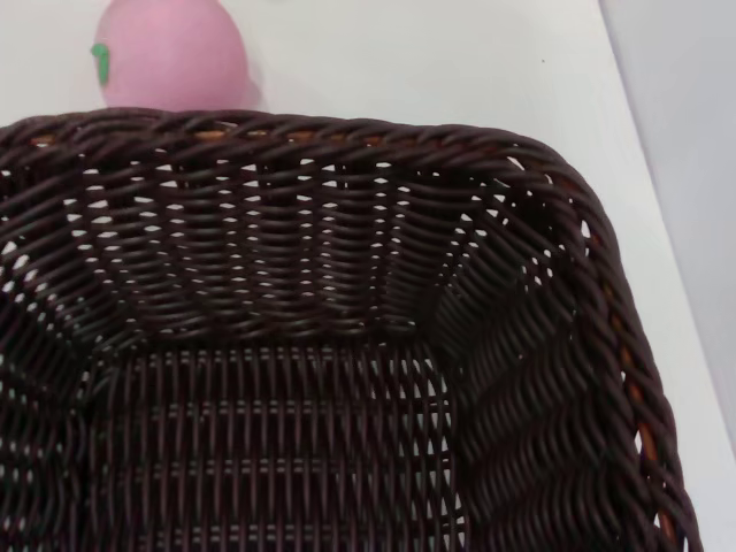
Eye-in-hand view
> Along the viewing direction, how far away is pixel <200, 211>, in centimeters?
around 24 centimeters
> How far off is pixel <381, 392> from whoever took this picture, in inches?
around 12 inches
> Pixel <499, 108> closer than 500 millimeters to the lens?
yes
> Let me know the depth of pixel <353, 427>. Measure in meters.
around 0.30 meters
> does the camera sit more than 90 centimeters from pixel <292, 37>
no
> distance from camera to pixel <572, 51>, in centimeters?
around 42 centimeters
